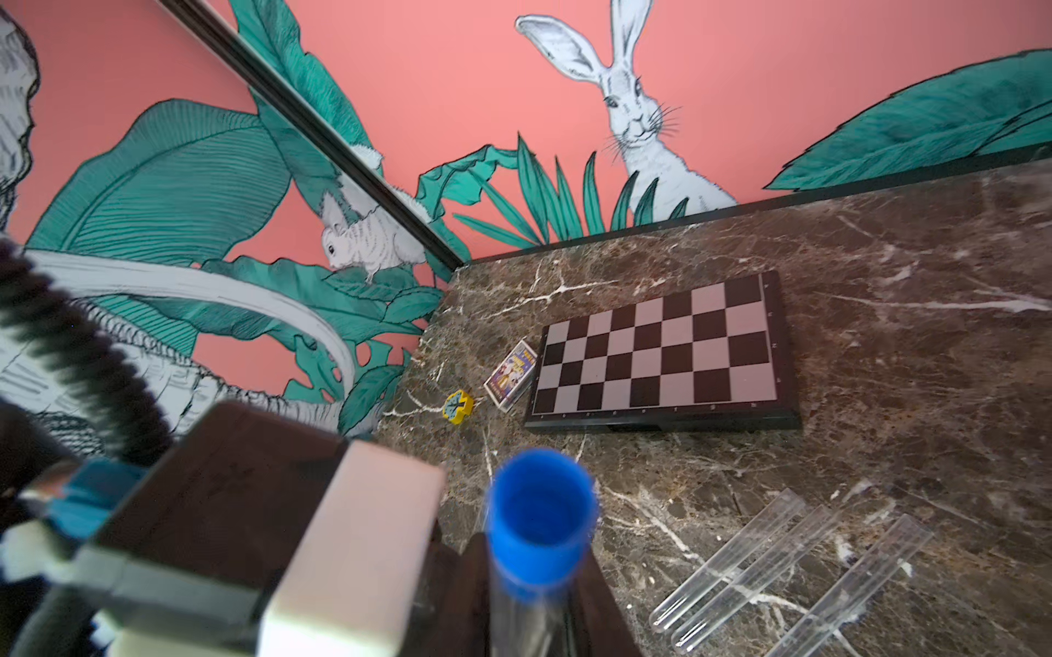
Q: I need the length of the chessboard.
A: 27.3 centimeters, roughly.
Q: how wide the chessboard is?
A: It's about 14.4 centimeters across.
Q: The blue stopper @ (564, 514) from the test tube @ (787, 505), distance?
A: My estimate is 31.9 centimeters.
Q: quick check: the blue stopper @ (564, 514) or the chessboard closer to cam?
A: That's the blue stopper.
